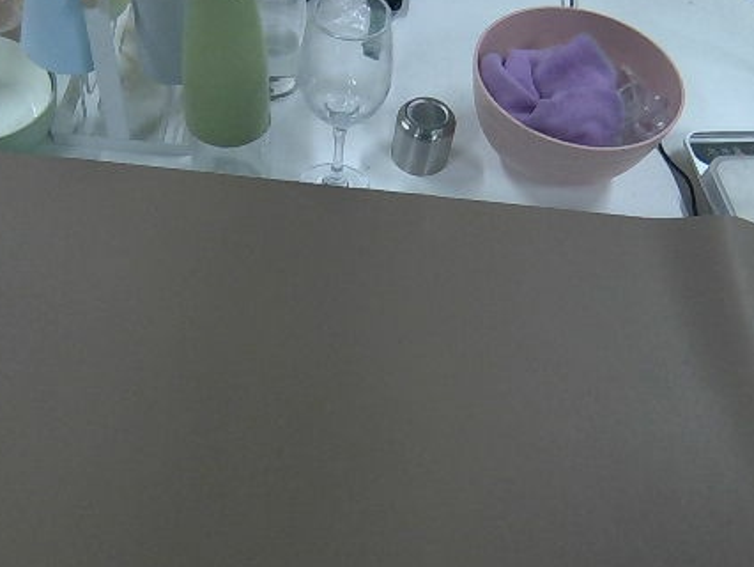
Which way must the camera pan, left or right, for the cup to leave the frame without ever passing the middle?
right

Would taping a card over the left half of the image leave the cup mostly uncovered?
no

